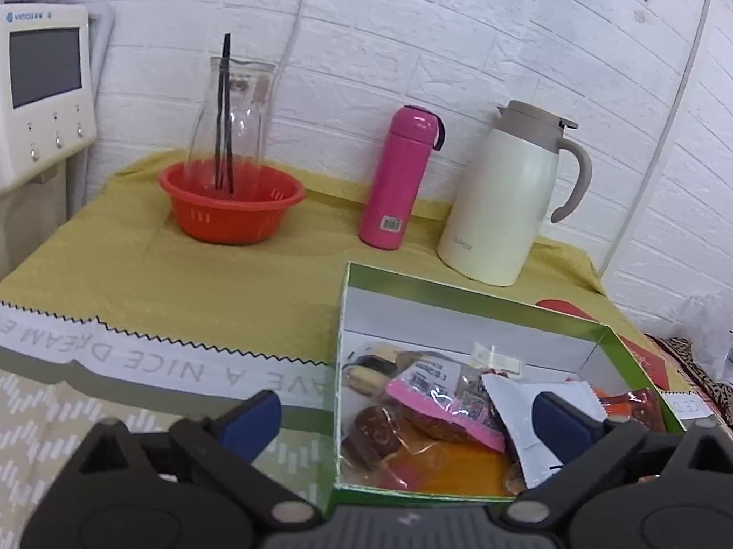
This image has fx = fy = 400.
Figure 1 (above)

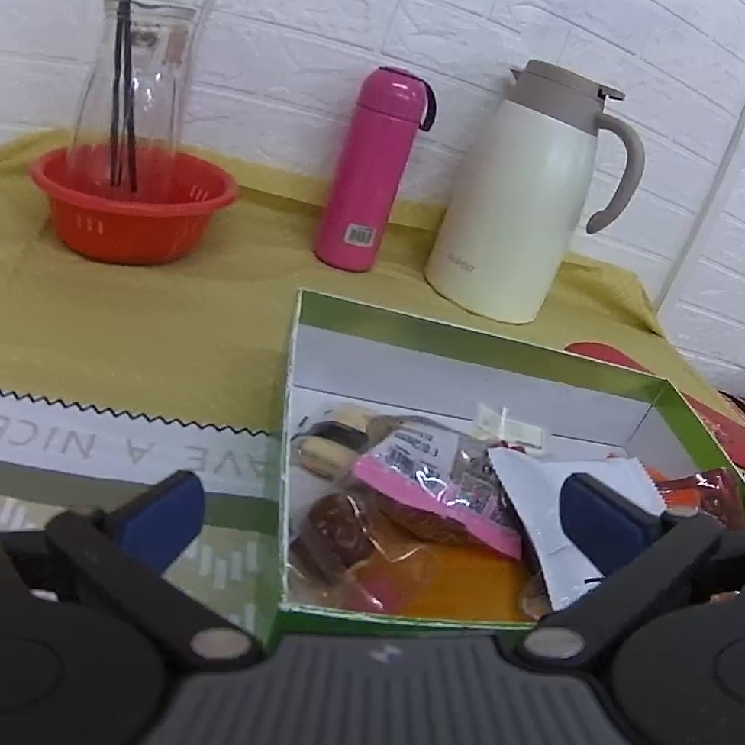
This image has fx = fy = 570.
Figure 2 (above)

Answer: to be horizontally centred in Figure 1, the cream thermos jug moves left.
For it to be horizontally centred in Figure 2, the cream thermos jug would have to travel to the left.
